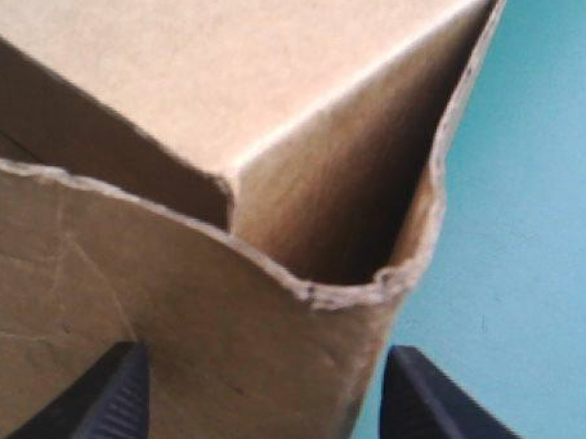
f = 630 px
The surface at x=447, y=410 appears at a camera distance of 9.5 cm.
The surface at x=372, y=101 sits 13.1 cm from the camera.
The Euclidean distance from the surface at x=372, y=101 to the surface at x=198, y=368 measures 6.3 cm.
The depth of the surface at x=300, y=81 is 11.8 cm.
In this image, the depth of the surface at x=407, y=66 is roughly 13.5 cm.
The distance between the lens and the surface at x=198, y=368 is 11.8 cm.
